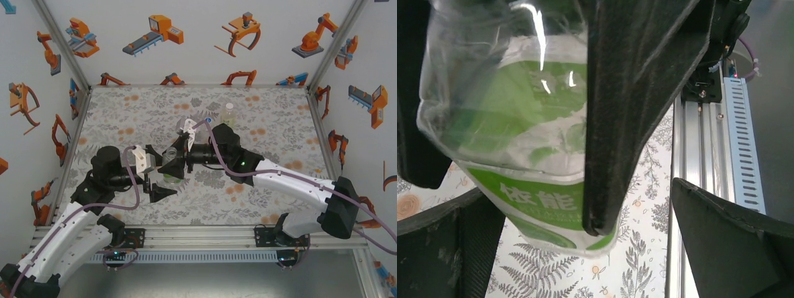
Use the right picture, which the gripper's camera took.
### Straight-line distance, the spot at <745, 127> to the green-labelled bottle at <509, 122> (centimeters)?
I get 46.9 cm.

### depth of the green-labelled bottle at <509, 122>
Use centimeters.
That's 6.8 cm.

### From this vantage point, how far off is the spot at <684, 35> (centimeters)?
Estimated at 9.2 cm.

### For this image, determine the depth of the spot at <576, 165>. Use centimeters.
Close to 6.7 cm.

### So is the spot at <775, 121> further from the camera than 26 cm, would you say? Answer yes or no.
yes

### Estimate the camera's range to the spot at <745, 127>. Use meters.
0.447 m or so.

